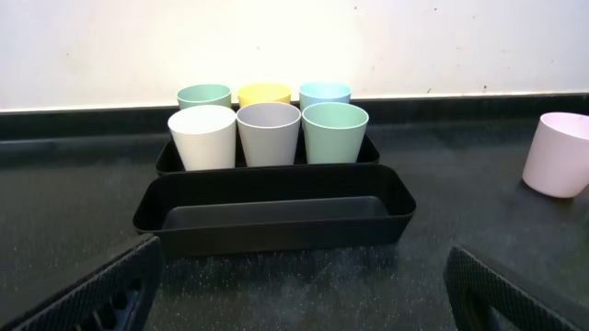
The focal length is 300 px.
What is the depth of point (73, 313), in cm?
6.2
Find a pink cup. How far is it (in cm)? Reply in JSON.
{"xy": [558, 154], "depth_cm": 34.4}
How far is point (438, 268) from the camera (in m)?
0.281
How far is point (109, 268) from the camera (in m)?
0.076
